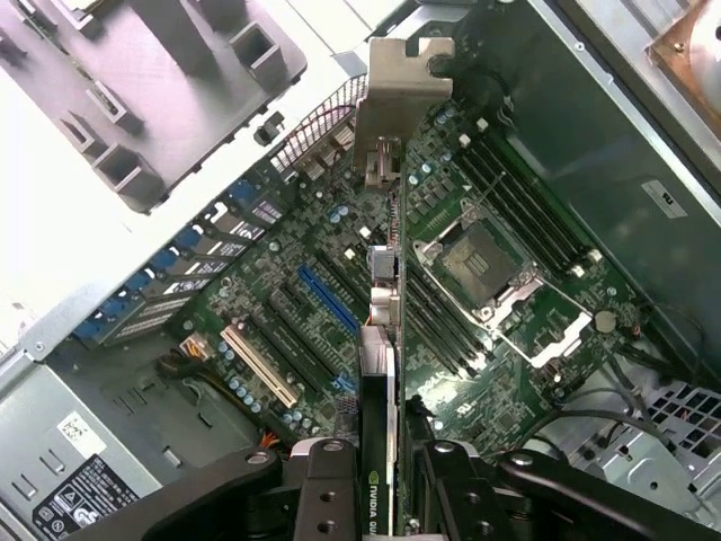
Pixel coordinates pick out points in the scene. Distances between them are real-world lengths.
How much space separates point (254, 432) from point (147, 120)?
0.949 ft

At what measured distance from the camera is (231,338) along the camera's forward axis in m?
0.369

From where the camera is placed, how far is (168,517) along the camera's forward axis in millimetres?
80

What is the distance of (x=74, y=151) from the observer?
15.54 inches

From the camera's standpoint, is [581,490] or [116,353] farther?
[116,353]

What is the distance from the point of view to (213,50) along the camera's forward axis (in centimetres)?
39.3

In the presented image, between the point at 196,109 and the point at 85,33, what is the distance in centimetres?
11.3

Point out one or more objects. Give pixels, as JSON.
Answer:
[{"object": "silver metal bracket", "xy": [399, 95]}]

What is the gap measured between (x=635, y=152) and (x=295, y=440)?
32.8cm

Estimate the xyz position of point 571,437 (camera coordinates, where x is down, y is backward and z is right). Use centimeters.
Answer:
(15.0, -40.8, 19.7)

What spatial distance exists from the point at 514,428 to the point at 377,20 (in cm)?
33.9

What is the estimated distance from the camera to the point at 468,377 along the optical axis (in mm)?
388

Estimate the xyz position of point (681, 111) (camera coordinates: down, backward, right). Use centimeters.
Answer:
(-15.8, -42.0, 30.8)

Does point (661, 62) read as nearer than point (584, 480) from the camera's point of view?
No

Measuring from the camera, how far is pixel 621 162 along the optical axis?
285mm

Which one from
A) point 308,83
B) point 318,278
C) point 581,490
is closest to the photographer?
point 581,490

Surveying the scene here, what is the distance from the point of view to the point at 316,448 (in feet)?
0.352

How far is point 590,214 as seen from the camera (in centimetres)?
36.5
